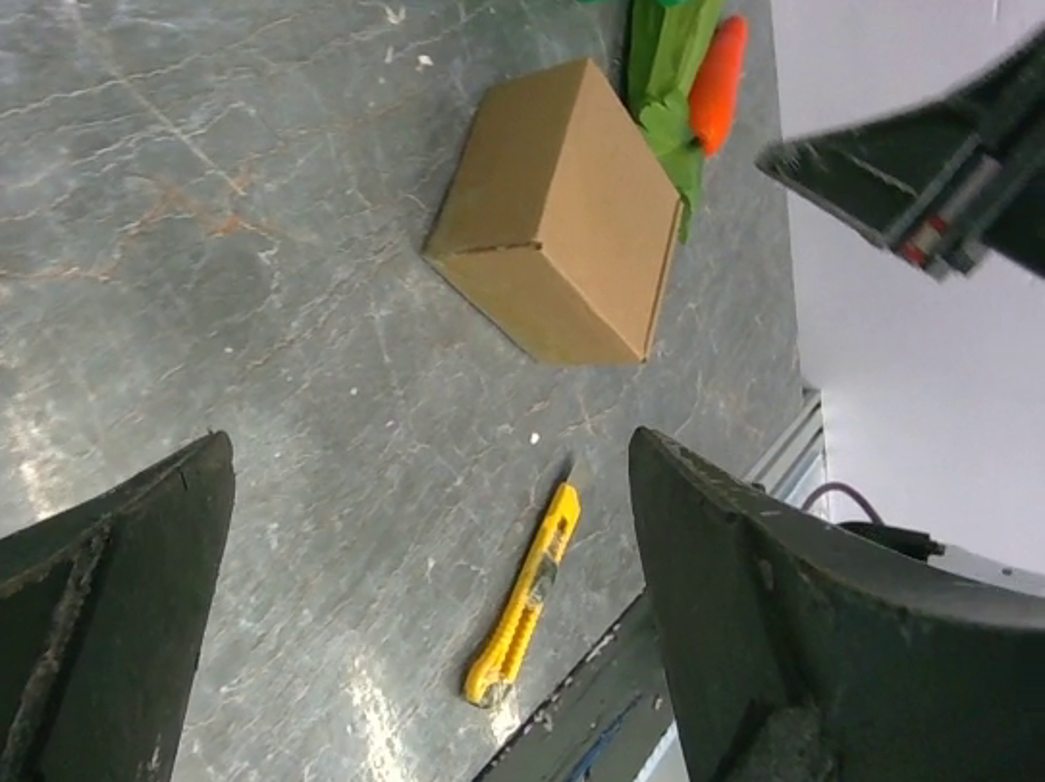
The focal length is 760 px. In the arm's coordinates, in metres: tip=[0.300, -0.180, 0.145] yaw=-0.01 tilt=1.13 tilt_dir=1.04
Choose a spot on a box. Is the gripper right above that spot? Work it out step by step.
Box: at (554, 232)
Going straight down, the gripper lands at: (117, 425)
Offset right in the image ≈ 0.157 m
Offset up in the image ≈ 0.077 m
Image right, in the arm's axes = (cos(yaw), sin(yaw)) = (cos(-0.01), sin(-0.01)) = (1.000, -0.010)
Image up, in the arm's axes = (-sin(yaw), cos(yaw)) = (0.010, 1.000)
Move = offset right × image right + offset up × image up = 0.157 × (1.000, -0.010) + 0.077 × (0.010, 1.000) = (0.158, 0.075) m
Goal = tip + move = (0.300, -0.180) + (0.158, 0.075) = (0.458, -0.105) m
Length of the move = √(0.158² + 0.075²) = 0.175 m
Lined up (within 0.02 m)? 0.175 ≥ 0.02, so no
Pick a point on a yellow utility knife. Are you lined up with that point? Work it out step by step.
Yellow utility knife: at (494, 671)
Going straight down, the gripper lands at: (117, 425)
Offset right in the image ≈ 0.190 m
Offset up in the image ≈ -0.132 m
Image right, in the arm's axes = (cos(yaw), sin(yaw)) = (cos(-0.01), sin(-0.01)) = (1.000, -0.010)
Image up, in the arm's axes = (-sin(yaw), cos(yaw)) = (0.010, 1.000)
Move = offset right × image right + offset up × image up = 0.190 × (1.000, -0.010) + (-0.132) × (0.010, 1.000) = (0.189, -0.134) m
Goal = tip + move = (0.300, -0.180) + (0.189, -0.134) = (0.489, -0.314) m
Length of the move = √(0.189² + (-0.134)²) = 0.232 m
Lined up (within 0.02 m)? 0.232 ≥ 0.02, so no
